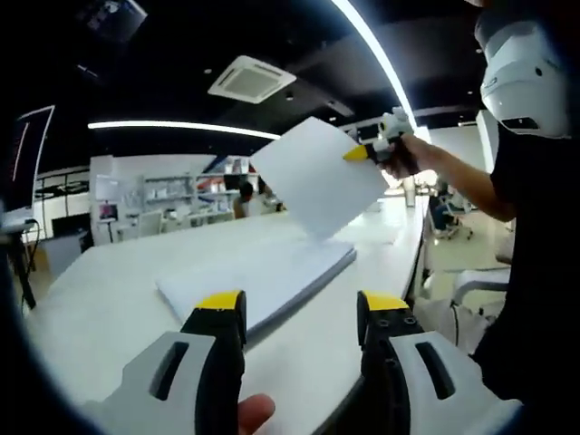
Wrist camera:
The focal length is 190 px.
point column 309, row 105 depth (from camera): 361 cm
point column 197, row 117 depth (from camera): 310 cm
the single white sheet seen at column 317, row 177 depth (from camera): 39 cm
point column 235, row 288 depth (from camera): 22 cm
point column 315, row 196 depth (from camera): 38 cm
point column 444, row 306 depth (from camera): 24 cm
